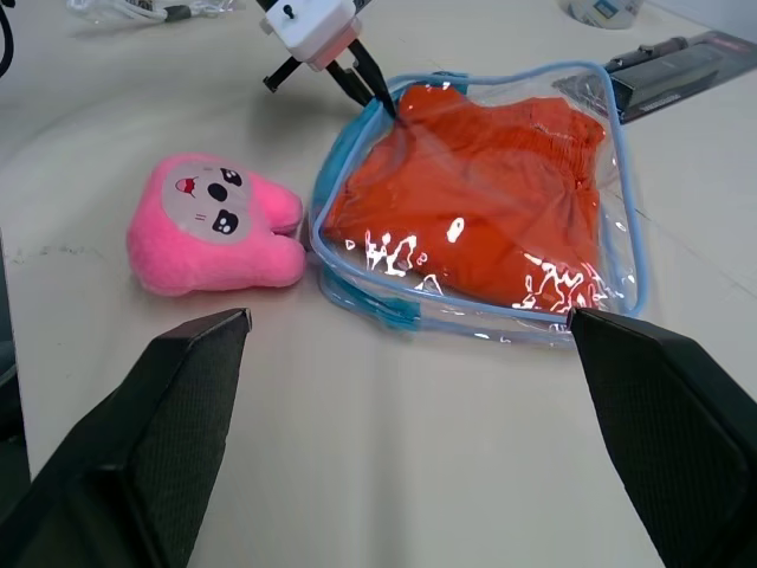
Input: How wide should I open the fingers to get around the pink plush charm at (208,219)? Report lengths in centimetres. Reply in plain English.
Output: The real-world width of the pink plush charm at (208,219) is close to 9.0cm.
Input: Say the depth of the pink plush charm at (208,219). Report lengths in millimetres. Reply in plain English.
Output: Measured from the camera, the pink plush charm at (208,219) is 226mm away.
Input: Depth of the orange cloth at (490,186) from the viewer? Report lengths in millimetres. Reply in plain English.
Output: The distance from the camera to the orange cloth at (490,186) is 291mm.
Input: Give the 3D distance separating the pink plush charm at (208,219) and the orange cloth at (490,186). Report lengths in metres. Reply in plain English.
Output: As the crow flies, the pink plush charm at (208,219) to the orange cloth at (490,186) is 0.168m.
